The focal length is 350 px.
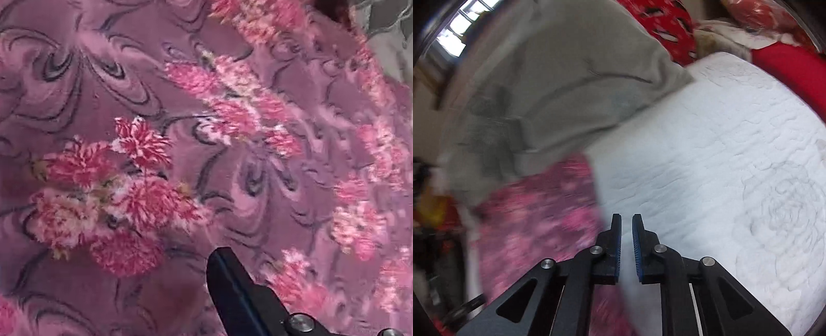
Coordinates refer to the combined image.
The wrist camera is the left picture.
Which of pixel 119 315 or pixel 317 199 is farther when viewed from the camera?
pixel 317 199

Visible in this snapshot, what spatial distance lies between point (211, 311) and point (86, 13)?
0.464 feet

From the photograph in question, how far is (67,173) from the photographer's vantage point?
4.68 inches

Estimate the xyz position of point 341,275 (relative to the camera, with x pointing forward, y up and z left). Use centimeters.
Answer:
(19.2, -6.3, -8.5)

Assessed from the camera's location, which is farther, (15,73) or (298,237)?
(298,237)

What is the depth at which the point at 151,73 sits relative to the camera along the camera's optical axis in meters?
0.15

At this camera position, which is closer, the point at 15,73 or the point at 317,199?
the point at 15,73

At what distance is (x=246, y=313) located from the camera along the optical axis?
90 mm

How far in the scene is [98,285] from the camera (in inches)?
4.55

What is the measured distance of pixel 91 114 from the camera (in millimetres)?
127

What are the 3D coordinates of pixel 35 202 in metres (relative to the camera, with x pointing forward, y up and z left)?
(0.111, -0.013, 0.059)

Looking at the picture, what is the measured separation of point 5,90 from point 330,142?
186mm

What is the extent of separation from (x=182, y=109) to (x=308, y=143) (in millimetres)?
86

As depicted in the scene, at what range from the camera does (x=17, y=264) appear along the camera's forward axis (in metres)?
0.10

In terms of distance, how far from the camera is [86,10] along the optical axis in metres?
0.14

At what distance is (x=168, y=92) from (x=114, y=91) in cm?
2.6

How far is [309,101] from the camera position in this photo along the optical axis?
8.26 inches
